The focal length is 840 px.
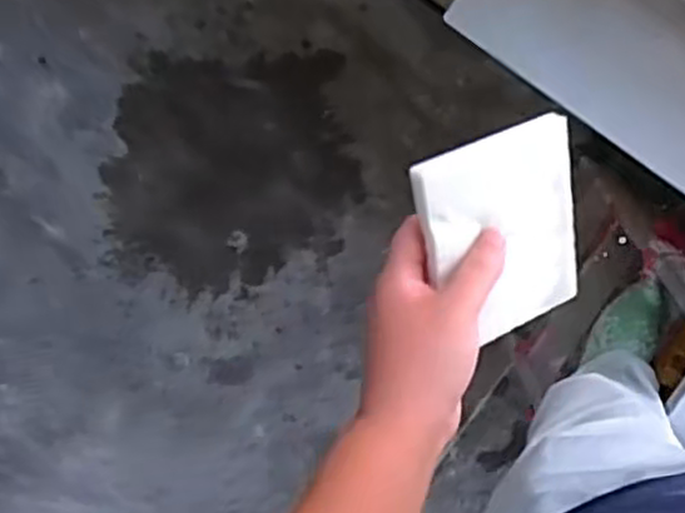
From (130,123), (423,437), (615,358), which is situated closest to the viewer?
(423,437)

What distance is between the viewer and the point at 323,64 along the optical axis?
2012 millimetres

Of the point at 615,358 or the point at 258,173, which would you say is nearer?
the point at 615,358

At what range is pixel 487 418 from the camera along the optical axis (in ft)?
6.674

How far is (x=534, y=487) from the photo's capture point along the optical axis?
61.6 cm

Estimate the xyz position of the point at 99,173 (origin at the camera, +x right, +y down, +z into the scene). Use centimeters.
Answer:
(-58.7, -21.1, 225.1)

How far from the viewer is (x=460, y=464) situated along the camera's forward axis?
79.81 inches

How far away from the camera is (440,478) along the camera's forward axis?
204.3cm

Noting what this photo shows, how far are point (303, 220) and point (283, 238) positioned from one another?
2.82 inches

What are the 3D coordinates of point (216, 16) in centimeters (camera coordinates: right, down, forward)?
(-31.0, -61.3, 222.5)

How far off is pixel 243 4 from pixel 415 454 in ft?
6.289

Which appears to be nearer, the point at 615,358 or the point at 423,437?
the point at 423,437

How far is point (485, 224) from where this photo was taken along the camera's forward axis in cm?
45.9

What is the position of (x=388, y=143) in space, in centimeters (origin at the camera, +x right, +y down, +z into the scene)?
(11.6, -27.3, 203.0)

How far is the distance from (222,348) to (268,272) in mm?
229

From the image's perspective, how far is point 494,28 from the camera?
44.52 inches

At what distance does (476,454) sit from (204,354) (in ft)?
2.381

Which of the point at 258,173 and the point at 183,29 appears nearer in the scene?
the point at 258,173

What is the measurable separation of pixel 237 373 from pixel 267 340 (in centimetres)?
14.7

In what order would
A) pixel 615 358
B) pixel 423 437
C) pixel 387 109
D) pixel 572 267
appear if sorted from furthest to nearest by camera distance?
pixel 387 109, pixel 615 358, pixel 572 267, pixel 423 437

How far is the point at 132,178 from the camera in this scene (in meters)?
2.260

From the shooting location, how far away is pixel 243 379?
2245 mm

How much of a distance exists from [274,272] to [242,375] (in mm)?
308
